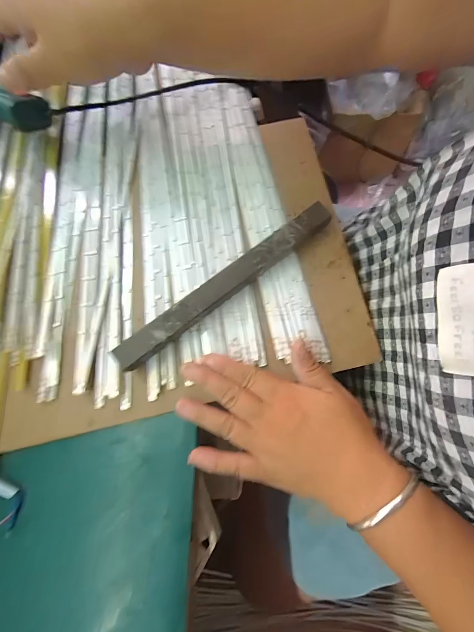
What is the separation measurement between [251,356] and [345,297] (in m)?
0.101

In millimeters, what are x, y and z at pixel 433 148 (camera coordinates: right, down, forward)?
(678, -570, 993)

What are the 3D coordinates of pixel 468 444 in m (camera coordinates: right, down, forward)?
(0.120, 0.067, 0.142)

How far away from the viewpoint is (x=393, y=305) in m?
0.241

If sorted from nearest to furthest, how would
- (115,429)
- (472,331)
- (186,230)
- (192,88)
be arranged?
(472,331)
(115,429)
(186,230)
(192,88)

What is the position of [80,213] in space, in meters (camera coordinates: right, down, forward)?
(-0.147, -0.097, 0.319)

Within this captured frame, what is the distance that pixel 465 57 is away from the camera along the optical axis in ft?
0.698

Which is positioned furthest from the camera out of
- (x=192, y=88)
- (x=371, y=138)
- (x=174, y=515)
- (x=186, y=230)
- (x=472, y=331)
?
(x=371, y=138)

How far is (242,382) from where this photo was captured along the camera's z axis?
23.8 cm

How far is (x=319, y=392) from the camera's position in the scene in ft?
0.724

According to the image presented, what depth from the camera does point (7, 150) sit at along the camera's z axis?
0.339 m

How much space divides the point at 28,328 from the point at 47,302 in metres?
0.027

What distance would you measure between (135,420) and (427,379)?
22.0cm

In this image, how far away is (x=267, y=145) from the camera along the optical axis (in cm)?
31.8

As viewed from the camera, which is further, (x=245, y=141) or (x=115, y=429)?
(x=245, y=141)

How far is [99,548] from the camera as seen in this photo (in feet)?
0.780

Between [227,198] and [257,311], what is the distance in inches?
4.68

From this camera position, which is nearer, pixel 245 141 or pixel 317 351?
pixel 317 351

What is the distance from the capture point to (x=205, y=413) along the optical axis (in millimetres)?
241

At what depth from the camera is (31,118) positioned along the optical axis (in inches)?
12.08

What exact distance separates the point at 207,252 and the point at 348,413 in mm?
184

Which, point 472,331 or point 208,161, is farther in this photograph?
point 208,161

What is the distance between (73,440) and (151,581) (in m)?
0.121
